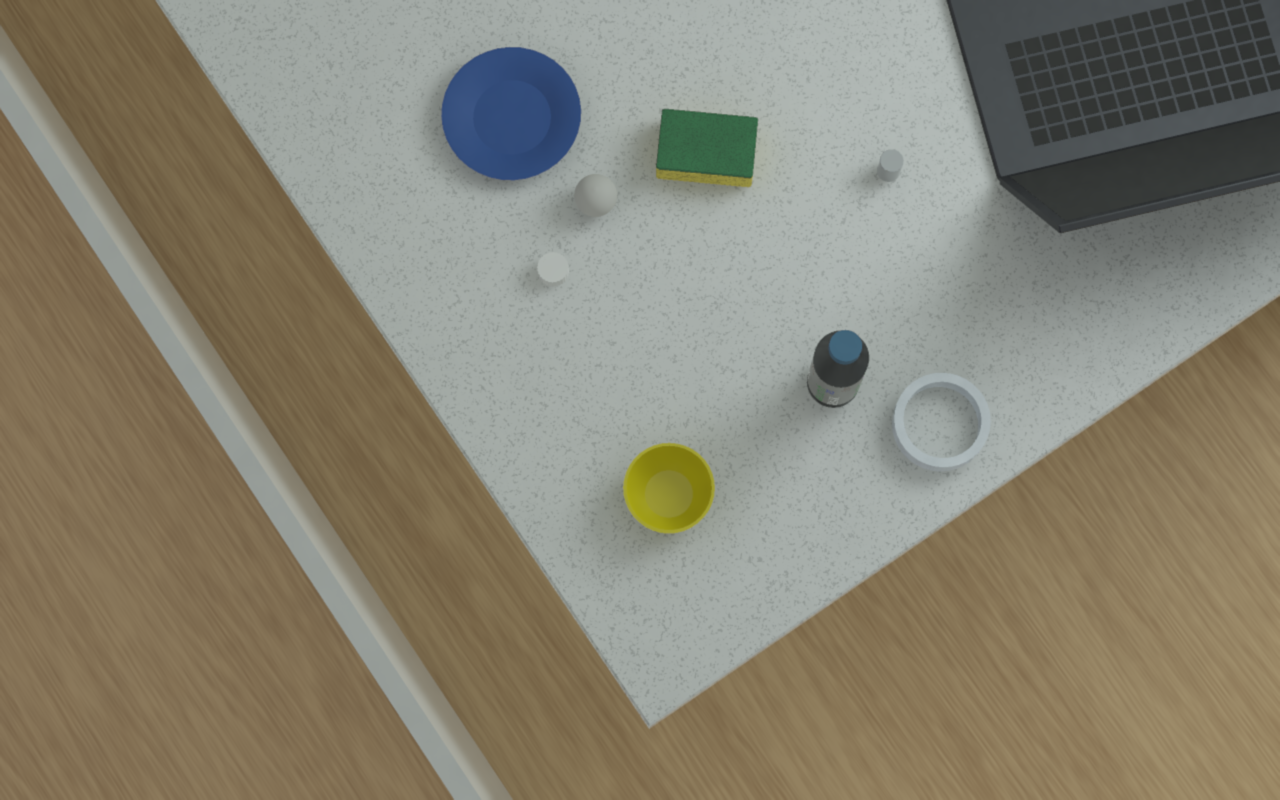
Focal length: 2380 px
Input: Is the laptop near (1124, 101) less than 4 m from the camera? True or false?
Output: true
Input: From where this photo was taken, how far away is the plate near (511, 113)?
Output: 2.40 m
Input: distance from the cylinder near (890, 165) to the plate near (511, 113)?
Output: 0.39 m
Input: Please tell me the depth of the cylinder near (890, 165) as seen from the camera.
Output: 2.36 m
Input: Tell me whether the point at (1220, 71) is closer to the camera than the point at (842, 732). True or false?
Output: true
